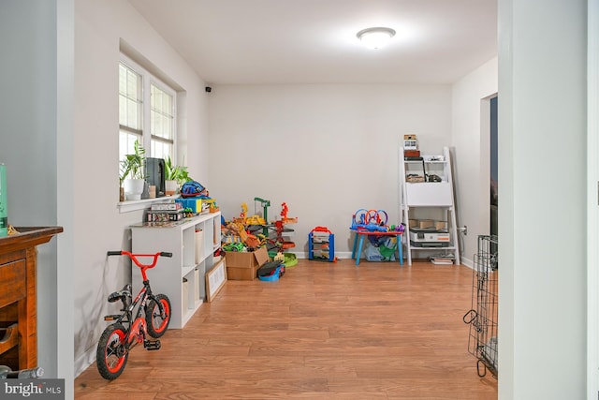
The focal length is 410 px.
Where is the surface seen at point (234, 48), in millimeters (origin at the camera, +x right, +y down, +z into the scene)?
(-698, -1628, 4406)

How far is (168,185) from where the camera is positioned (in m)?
4.05

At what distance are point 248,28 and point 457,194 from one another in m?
3.76

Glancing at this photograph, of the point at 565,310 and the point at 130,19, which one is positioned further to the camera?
the point at 130,19

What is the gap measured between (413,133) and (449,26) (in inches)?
92.4

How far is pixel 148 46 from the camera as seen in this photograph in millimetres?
3615

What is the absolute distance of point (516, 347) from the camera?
158 cm

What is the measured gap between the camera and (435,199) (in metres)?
5.73

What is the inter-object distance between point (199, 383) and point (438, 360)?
1422 mm

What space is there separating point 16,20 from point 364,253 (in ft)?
17.0

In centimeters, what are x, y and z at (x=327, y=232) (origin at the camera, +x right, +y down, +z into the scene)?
(40, 48, 596)

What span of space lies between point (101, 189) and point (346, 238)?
13.1ft

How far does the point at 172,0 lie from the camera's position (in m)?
3.22

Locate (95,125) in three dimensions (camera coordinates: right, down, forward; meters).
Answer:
(-1.32, -0.49, 2.67)

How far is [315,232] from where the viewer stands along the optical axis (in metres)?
6.01

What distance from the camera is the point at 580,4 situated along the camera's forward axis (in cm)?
156

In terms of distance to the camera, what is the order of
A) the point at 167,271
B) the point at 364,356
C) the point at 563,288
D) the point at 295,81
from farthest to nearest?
the point at 295,81 → the point at 167,271 → the point at 364,356 → the point at 563,288

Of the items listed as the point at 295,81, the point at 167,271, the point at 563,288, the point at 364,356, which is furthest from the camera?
the point at 295,81

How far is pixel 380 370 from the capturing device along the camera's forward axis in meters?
2.38

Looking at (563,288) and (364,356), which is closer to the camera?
(563,288)

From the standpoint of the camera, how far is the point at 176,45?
427 cm

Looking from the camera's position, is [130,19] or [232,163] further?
[232,163]

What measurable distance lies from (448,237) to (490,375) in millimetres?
3473
